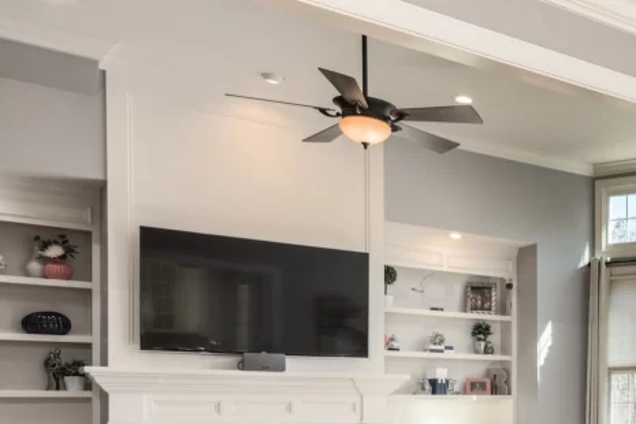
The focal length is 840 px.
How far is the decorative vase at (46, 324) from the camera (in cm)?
559.8
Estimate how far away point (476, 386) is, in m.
8.250
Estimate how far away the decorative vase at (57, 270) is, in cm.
570.3
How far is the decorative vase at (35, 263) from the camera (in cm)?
566.8
